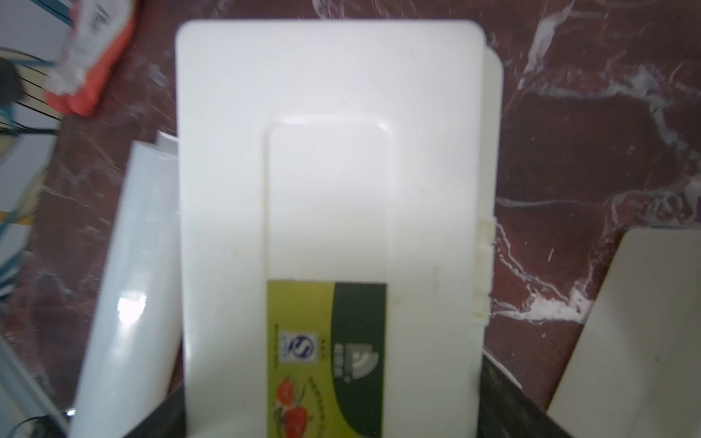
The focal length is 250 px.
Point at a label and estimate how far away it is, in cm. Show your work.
Pixel: (325, 318)
Endpoints: (268, 359), (383, 359)
Apparent size = 383 - 268 = 115 px
Physical size ~ 3.0 cm
Depth = focal length * physical size / apparent size = 250 * 3.0 / 115 = 6.5 cm
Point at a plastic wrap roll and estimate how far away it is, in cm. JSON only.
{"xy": [137, 324], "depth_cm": 20.7}
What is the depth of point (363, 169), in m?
0.062
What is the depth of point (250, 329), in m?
0.064
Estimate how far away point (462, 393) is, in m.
0.064
